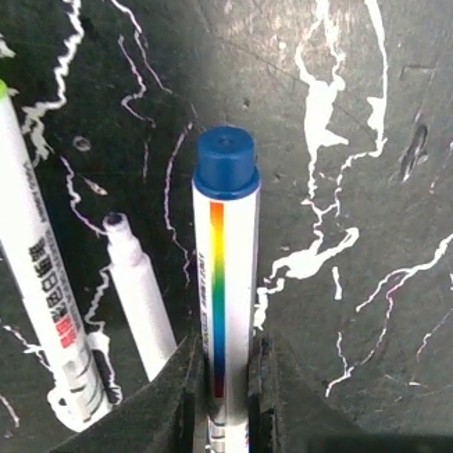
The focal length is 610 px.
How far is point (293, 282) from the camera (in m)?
0.154
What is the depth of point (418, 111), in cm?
12.9
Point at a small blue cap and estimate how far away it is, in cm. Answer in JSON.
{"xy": [227, 178], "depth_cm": 9.3}
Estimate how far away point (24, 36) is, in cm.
10.4
